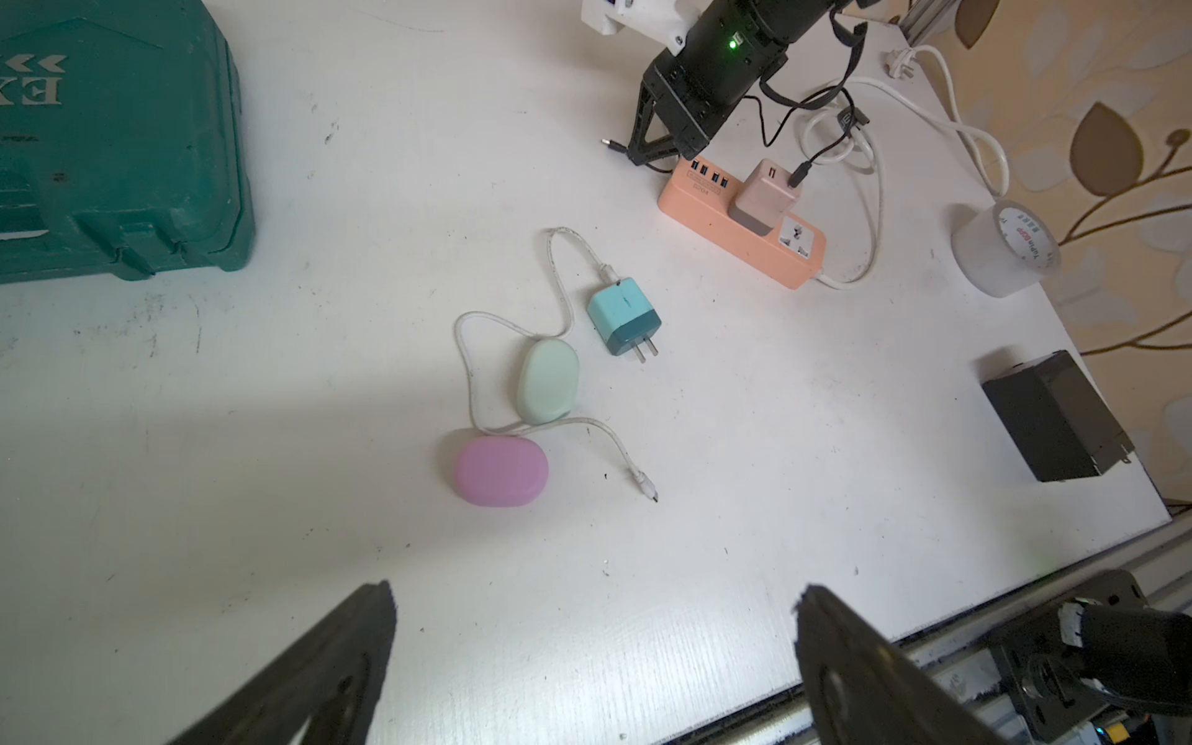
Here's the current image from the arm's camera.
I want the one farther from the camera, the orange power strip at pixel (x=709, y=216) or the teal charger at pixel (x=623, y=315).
orange power strip
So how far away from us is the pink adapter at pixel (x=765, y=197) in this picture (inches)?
13.1
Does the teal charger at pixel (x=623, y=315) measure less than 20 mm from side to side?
No
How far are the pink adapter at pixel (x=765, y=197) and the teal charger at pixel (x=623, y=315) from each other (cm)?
14.9
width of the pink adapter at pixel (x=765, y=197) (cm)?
4.2
